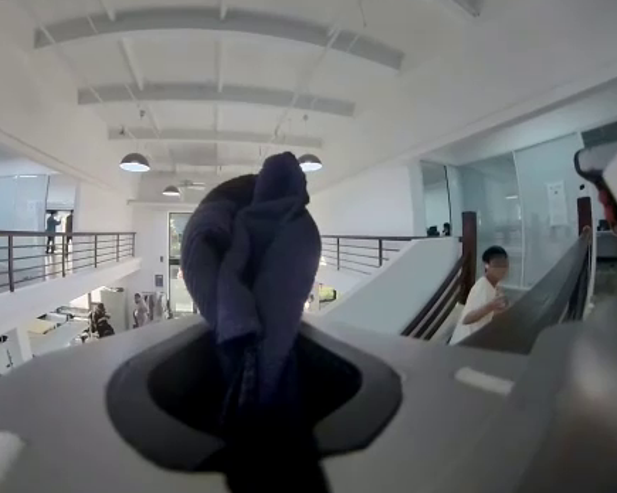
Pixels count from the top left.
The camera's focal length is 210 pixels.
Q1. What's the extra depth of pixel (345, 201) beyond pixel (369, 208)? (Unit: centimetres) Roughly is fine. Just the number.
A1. 55

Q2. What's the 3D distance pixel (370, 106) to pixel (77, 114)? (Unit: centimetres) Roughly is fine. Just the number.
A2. 435

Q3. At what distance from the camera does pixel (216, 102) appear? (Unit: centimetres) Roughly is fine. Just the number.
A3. 226

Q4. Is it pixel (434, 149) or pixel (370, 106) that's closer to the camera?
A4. pixel (434, 149)

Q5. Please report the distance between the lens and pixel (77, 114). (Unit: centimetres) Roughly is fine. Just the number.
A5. 152

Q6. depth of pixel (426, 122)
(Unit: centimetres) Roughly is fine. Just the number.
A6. 206

